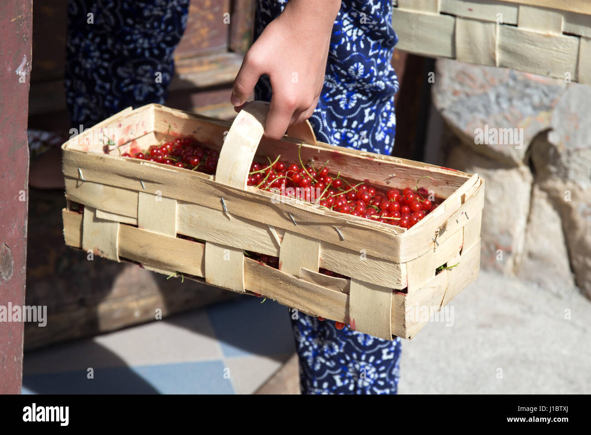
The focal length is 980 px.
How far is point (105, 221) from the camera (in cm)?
93.1
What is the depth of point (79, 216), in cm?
94.7
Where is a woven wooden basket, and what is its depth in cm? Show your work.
Position in the image: (266, 223)
Endpoints: (65, 173), (476, 267)
Size in pixels = √((476 − 65)² + (267 − 173)²) = 422 px
Actual size ≈ 37.9 cm
Distance = focal length × actual size ÷ size in pixels = 980 × 37.9 ÷ 422 = 88.0 cm
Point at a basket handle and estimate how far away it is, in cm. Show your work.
Position in the image: (249, 143)
Endpoints: (215, 178), (307, 121)
Size in pixels = √((307 − 215)² + (178 − 121)²) = 108 px
Actual size ≈ 9.6 cm
Distance = focal length × actual size ÷ size in pixels = 980 × 9.6 ÷ 108 = 87.1 cm
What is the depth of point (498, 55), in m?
1.131
